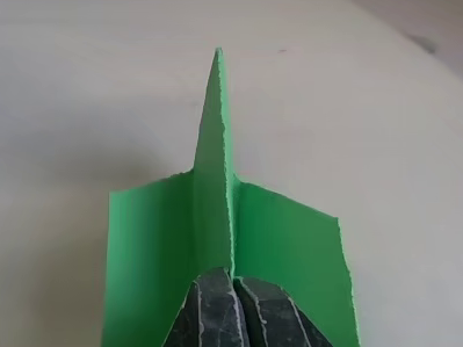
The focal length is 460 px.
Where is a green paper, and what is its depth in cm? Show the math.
Location: (196, 221)
Edge pixels: (107, 274), (339, 234)
Size in the image = sqrt((339 - 107)^2 + (274 - 234)^2) = 235 px
Physical size ≈ 7.1 cm
Distance = focal length * physical size / size in the image = 460 * 7.1 / 235 = 13.9 cm
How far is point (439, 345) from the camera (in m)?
0.138
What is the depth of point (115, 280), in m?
0.133
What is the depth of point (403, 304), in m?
0.147
